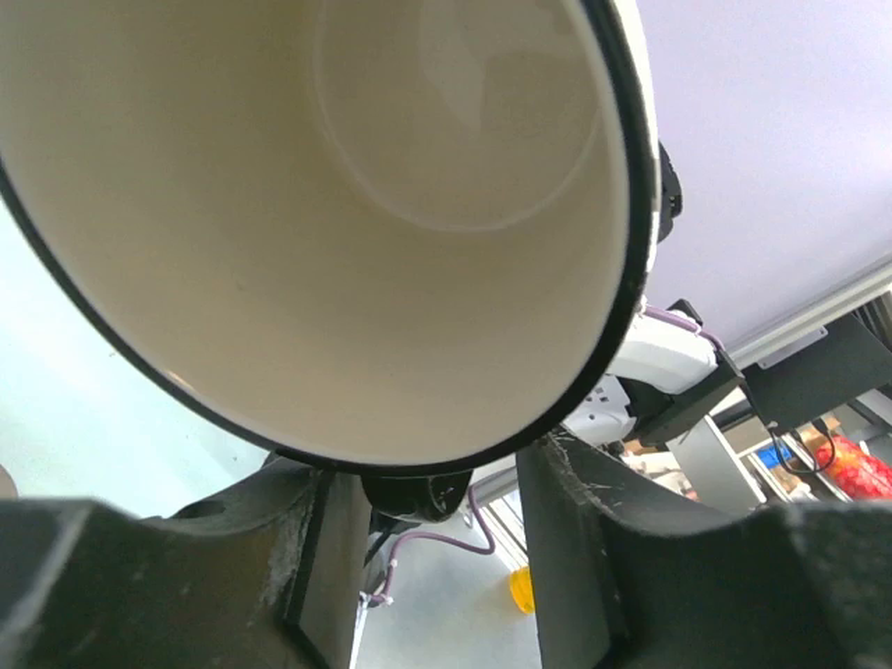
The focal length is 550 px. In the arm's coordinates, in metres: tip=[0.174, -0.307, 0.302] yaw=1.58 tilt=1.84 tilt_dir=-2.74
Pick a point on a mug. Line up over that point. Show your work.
Mug: pixel (357, 223)
Going straight down, the gripper lands: left of the image
Gap right in the image ≈ -0.051 m (measured parallel to the ground, though from here the point appears right of the landing spot)
Gap up in the image ≈ 0.005 m
Image right, in the arm's axes = (cos(yaw), sin(yaw)) = (cos(1.58), sin(1.58)) = (-0.009, 1.000)
Image up, in the arm's axes = (-sin(yaw), cos(yaw)) = (-1.000, -0.009)
Move = gap right × image right + gap up × image up = -0.051 × (-0.009, 1.000) + 0.005 × (-1.000, -0.009) = (-0.005, -0.051) m
Goal = tip + move = (0.174, -0.307) + (-0.005, -0.051) = (0.169, -0.358) m
Distance to move = √((-0.005)² + (-0.051)²) = 0.051 m
Lined up already (within 0.02 m)? 0.051 ≥ 0.02, so no
